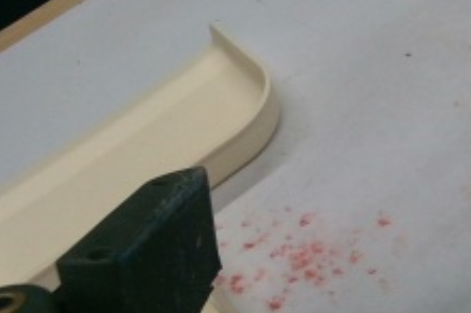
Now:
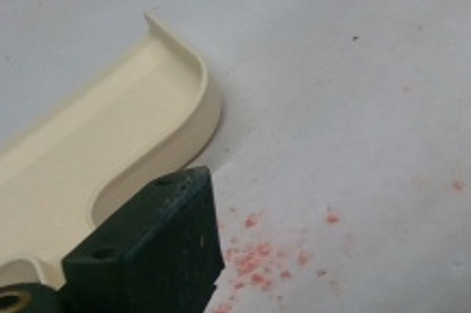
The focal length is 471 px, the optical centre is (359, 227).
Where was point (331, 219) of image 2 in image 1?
[382, 221]
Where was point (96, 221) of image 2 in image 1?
hidden
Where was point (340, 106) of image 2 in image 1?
[392, 118]
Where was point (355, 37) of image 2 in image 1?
[408, 54]
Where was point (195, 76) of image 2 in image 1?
[257, 84]
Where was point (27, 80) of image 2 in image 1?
[96, 82]
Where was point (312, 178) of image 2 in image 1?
[364, 183]
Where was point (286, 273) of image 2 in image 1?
[337, 270]
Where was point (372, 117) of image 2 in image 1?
[423, 129]
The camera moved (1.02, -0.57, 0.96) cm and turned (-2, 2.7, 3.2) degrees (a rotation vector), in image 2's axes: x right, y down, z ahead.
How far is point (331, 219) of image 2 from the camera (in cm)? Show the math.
Match in image 1: (382, 221)
Lens distortion: small
Without the rotation = (382, 221) rotated by (2, -2.7, -3.2) degrees = (359, 204)
Disparity in x = 359 − 331 = 28 px
Pixels from centre = 359 − 359 = 0 px
Depth = (focal length × move right − pixels from centre × move ahead) ÷ disparity = (471 × 1.02 − 0 × 0.96) ÷ 28 = (480.42 − 0) ÷ 28 = 480.42 ÷ 28 = 17.2 cm
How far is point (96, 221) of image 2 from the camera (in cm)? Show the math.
Match in image 1: hidden, so can't triangulate
Depth by eye ≈ 17.2 cm
